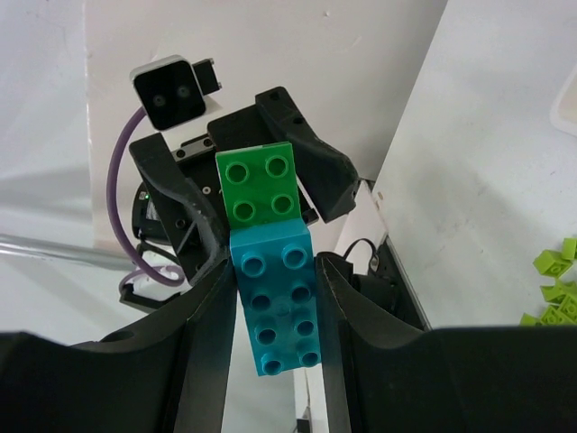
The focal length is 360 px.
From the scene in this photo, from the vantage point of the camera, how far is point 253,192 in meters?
0.15

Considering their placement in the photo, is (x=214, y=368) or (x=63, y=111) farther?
(x=63, y=111)

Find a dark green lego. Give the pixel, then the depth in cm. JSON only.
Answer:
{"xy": [261, 185], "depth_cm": 14.8}

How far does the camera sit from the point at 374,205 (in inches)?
25.76

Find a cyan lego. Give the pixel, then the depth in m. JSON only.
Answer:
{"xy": [275, 307], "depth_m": 0.145}

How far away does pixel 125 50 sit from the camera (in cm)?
59.4

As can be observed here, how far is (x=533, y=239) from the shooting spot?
0.30m

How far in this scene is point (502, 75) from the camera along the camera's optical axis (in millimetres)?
372

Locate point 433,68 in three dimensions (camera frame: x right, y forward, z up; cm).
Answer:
(21.6, 53.3, 22.7)

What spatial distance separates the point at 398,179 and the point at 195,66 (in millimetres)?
412

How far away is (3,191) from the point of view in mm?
786

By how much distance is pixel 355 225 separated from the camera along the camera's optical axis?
2.415ft

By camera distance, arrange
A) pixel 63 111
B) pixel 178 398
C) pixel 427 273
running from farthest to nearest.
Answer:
pixel 63 111 → pixel 427 273 → pixel 178 398

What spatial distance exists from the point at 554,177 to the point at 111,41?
0.65 metres

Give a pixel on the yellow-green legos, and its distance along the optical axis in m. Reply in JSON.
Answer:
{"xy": [554, 289], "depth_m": 0.252}

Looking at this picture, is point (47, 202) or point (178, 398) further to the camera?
point (47, 202)

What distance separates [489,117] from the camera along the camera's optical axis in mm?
382

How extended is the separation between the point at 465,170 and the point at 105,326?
3.317 ft

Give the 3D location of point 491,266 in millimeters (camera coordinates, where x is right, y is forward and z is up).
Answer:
(192, 337, -45)

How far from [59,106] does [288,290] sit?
756 millimetres
